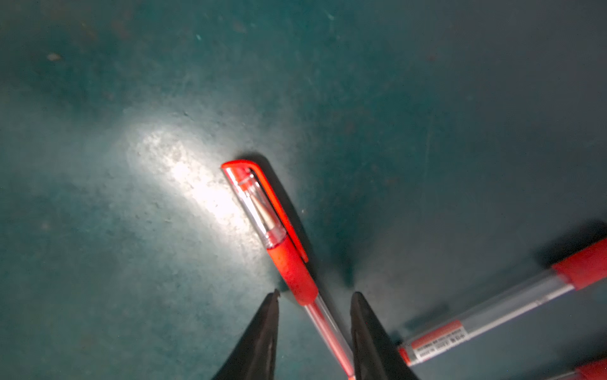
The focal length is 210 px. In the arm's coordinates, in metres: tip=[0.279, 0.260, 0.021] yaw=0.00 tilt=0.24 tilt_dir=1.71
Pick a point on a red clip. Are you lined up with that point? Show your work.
Red clip: at (279, 212)
Going straight down, the gripper lands at: (311, 305)
Gap right in the image ≈ -0.014 m
Gap up in the image ≈ 0.040 m
Image right, in the arm's axes = (cos(yaw), sin(yaw)) = (cos(0.00), sin(0.00)) = (1.000, 0.000)
Image up, in the arm's axes = (-sin(yaw), cos(yaw)) = (0.000, 1.000)
Move = gap right × image right + gap up × image up = -0.014 × (1.000, 0.000) + 0.040 × (0.000, 1.000) = (-0.014, 0.040) m
Target = tip + move = (0.279, 0.260) + (-0.014, 0.040) = (0.265, 0.300) m
Distance to move = √((-0.014)² + 0.040²) = 0.042 m
Lined up (within 0.02 m)? 0.042 ≥ 0.02, so no
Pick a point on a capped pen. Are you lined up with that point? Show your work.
Capped pen: at (290, 266)
Going straight down, the gripper lands at: (311, 305)
Gap right in the image ≈ -0.009 m
Gap up in the image ≈ 0.018 m
Image right, in the arm's axes = (cos(yaw), sin(yaw)) = (cos(0.00), sin(0.00)) = (1.000, 0.000)
Image up, in the arm's axes = (-sin(yaw), cos(yaw)) = (0.000, 1.000)
Move = gap right × image right + gap up × image up = -0.009 × (1.000, 0.000) + 0.018 × (0.000, 1.000) = (-0.009, 0.018) m
Target = tip + move = (0.279, 0.260) + (-0.009, 0.018) = (0.270, 0.278) m
Distance to move = √((-0.009)² + 0.018²) = 0.02012 m
Lined up (within 0.02 m)? 0.02012 ≥ 0.02, so no
